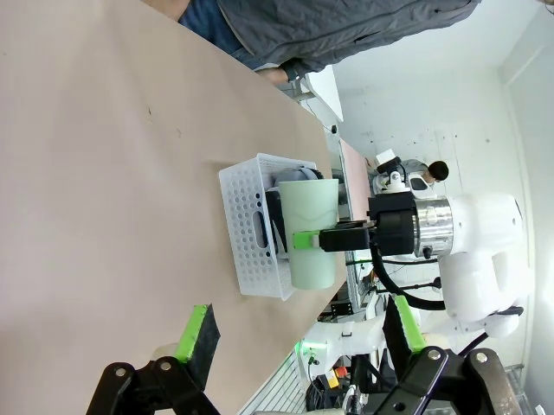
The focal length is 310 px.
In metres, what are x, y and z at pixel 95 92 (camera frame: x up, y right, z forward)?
(0.124, -0.187, 0.270)

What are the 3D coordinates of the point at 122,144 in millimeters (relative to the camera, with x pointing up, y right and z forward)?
(72, -164, 302)

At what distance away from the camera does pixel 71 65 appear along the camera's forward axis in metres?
0.24

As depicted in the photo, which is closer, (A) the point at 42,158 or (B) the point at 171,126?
(A) the point at 42,158

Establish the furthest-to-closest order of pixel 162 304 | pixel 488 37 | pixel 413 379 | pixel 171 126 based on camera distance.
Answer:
pixel 488 37
pixel 171 126
pixel 162 304
pixel 413 379

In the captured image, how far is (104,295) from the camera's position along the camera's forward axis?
25.8 centimetres

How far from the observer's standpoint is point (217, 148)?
0.48 meters

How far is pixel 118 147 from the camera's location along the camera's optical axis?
0.971ft

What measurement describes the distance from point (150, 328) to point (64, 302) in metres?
0.11

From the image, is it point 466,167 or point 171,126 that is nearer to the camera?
point 171,126

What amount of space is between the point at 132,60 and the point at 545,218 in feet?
12.02

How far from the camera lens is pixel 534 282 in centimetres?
271.2

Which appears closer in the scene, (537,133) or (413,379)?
(413,379)

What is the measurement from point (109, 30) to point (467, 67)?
375.4 cm

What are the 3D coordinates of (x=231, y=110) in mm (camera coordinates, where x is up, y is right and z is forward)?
(180, -80, 532)

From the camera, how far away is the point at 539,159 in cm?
239.8

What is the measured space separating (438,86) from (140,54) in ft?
12.08

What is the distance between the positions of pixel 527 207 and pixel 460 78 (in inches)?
66.12

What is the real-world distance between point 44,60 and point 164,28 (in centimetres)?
21.2

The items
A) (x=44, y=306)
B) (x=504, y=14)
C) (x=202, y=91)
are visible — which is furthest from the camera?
(x=504, y=14)

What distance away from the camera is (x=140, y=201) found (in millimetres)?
321

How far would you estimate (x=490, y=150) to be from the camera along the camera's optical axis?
2.92 metres

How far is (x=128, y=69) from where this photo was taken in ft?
1.03
